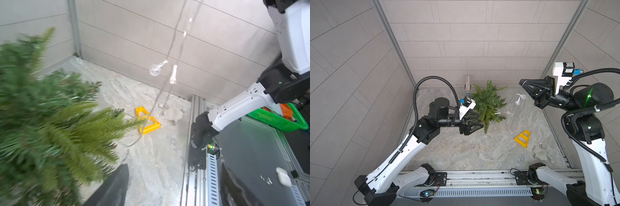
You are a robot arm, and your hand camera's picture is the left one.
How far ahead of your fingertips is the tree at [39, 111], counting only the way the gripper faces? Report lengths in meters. 0.085 m forward.
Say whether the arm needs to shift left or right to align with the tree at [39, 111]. The answer is left.
